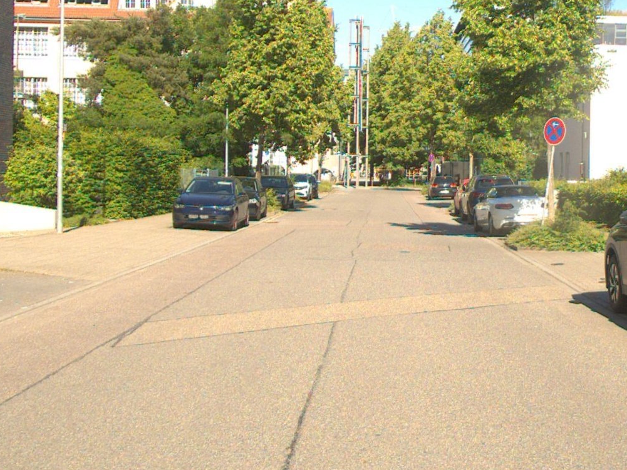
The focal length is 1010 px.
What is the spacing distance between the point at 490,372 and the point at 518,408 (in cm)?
140

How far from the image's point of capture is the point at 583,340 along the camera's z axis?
9938mm

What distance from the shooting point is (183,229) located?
2932 centimetres

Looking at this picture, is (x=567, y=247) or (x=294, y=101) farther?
(x=294, y=101)

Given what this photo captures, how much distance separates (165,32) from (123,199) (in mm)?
23825

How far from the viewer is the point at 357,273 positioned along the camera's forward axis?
16736 mm

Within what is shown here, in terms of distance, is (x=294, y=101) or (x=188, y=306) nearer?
(x=188, y=306)

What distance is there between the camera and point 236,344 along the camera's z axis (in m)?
9.66

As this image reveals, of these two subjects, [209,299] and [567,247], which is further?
[567,247]

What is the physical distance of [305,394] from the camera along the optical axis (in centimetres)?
737

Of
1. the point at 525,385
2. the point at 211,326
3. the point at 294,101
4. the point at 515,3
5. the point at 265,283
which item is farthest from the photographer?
the point at 294,101

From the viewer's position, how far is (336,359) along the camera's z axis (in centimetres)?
881

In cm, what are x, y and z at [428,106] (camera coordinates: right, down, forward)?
(900, -958, 7837)

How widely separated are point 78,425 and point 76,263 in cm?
1175

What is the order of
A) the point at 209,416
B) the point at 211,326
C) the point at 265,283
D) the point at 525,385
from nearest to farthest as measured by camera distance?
the point at 209,416 < the point at 525,385 < the point at 211,326 < the point at 265,283

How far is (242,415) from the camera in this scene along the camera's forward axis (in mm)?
6885

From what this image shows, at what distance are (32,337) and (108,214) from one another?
898 inches

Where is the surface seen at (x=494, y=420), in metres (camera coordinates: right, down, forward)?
(1.19, 1.16, 6.62)

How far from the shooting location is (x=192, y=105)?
58771 millimetres

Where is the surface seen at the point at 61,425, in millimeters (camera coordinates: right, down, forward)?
(-1566, 1137, 6628)

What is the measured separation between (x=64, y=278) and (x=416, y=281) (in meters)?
5.39

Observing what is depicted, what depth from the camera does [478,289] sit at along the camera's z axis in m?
14.5

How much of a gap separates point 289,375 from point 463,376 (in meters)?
1.39
